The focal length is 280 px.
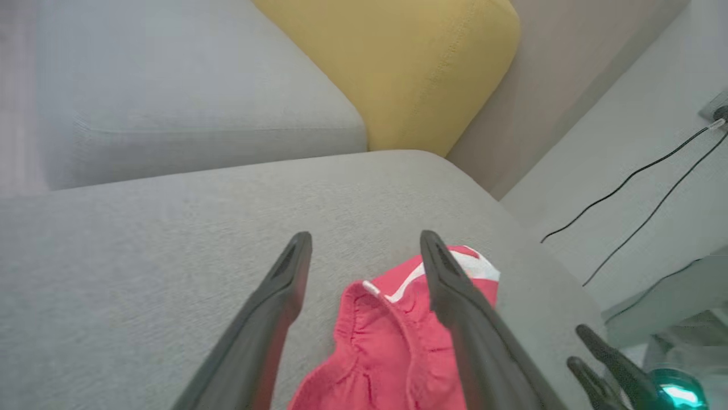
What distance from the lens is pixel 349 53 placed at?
0.678 meters

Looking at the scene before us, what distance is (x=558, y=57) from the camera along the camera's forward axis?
0.643m

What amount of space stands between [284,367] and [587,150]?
92.1 centimetres

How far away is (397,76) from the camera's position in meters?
0.615

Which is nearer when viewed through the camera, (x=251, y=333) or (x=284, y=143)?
(x=251, y=333)

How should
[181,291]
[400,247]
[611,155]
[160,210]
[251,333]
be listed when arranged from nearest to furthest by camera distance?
[251,333] → [181,291] → [160,210] → [400,247] → [611,155]

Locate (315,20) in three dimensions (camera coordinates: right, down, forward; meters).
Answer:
(-0.131, -0.527, 0.730)

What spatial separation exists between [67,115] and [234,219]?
0.298m

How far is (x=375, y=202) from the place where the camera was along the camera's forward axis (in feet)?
1.291

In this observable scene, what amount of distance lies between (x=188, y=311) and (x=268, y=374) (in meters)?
0.184

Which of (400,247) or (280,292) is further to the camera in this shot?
(400,247)

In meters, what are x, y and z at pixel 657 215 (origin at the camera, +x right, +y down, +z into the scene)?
(0.756, -0.005, 0.683)

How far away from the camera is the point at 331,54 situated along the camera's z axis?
716 mm

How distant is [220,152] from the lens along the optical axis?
0.457 m

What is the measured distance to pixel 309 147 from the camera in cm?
58.1

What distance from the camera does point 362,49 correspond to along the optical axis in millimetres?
650

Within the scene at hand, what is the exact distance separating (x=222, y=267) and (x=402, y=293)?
16.0 centimetres

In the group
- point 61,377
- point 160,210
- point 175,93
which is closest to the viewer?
point 61,377

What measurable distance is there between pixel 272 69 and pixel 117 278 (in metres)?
0.556

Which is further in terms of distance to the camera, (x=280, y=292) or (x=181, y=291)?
(x=181, y=291)

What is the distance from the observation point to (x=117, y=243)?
8.95 inches

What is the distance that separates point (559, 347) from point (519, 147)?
0.576 meters

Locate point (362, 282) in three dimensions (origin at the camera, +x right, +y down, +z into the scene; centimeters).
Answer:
(-0.2, 5.6, 23.7)
